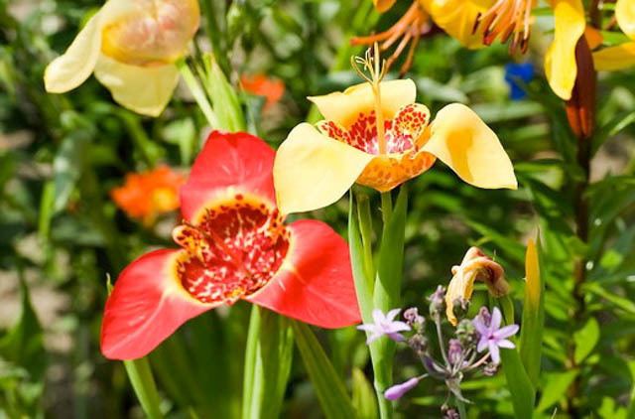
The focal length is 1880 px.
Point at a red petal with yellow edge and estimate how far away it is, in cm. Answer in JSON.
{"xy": [146, 307], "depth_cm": 86.8}
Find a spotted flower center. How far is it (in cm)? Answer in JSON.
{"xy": [231, 250], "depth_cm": 91.9}
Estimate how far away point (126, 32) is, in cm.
92.4
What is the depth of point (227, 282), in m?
0.911
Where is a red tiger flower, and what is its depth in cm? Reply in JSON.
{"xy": [230, 256], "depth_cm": 91.7}
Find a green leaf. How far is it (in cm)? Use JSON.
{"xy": [533, 313], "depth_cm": 79.3}
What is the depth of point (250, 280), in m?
0.905
